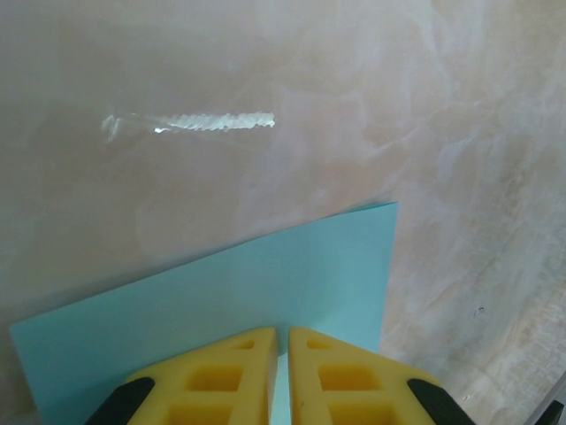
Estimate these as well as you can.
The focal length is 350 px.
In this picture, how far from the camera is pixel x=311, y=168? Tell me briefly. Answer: Pixel x=311, y=168 has a depth from the camera of 84 mm.
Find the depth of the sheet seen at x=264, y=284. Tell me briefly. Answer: The z-distance from the camera to the sheet seen at x=264, y=284 is 85 mm.
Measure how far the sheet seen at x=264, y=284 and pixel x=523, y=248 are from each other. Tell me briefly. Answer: The sheet seen at x=264, y=284 and pixel x=523, y=248 sit about 184 mm from each other.
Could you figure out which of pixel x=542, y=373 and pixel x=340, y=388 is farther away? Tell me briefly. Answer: When pixel x=542, y=373 and pixel x=340, y=388 are compared by camera distance, the farther is pixel x=542, y=373.
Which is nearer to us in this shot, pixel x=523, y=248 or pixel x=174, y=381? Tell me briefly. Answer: Of pixel x=523, y=248 and pixel x=174, y=381, nearest the camera position is pixel x=174, y=381.
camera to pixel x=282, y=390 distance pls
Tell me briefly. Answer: In this image, the depth of pixel x=282, y=390 is roughly 100 mm.
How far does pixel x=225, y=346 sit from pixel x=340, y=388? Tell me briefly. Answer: Measured point to point, pixel x=340, y=388 and pixel x=225, y=346 are 26 mm apart.
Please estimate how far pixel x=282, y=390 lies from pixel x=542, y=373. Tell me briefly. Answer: A straight line from pixel x=282, y=390 to pixel x=542, y=373 would be 371 mm long.
